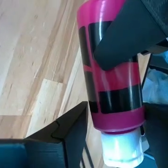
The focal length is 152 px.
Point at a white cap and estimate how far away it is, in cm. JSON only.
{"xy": [123, 149], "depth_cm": 9.3}
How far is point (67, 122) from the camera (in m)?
0.07
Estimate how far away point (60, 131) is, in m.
0.07
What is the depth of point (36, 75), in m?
0.18
